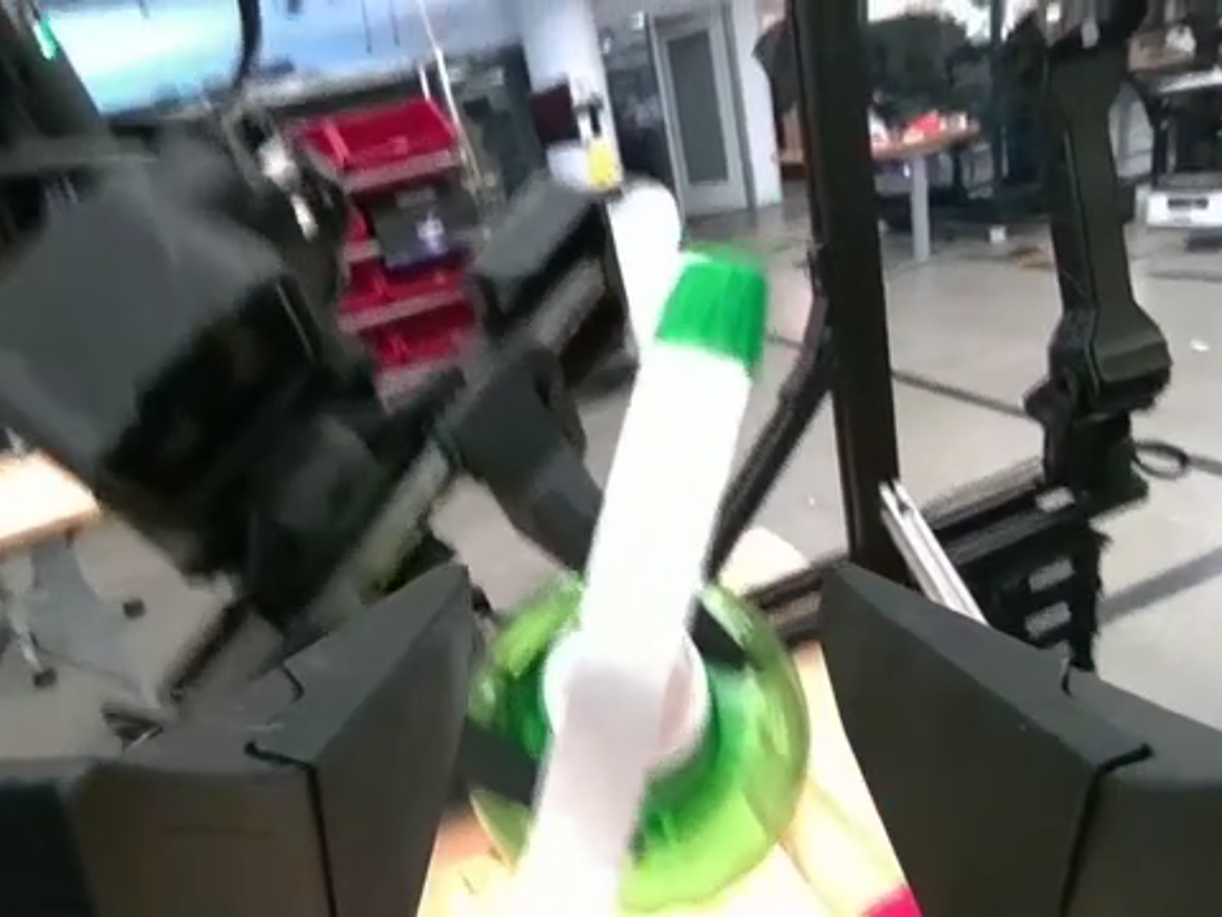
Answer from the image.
- Please work out how wide the green cap @ column 714, row 317 is. Use inches.
- 0.5 inches
- Tell me: the bottle @ column 703, row 803 or the green cap @ column 714, row 317, which is nearer the camera?
- the green cap
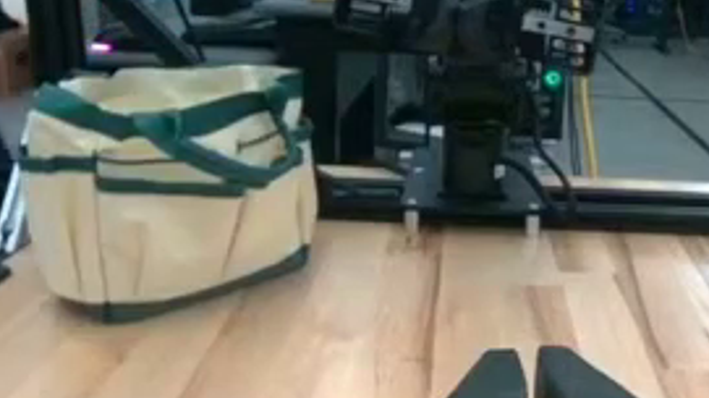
- Please work out how wide the fabric bag @ column 171, row 189 is. Use inches.
- 7.3 inches
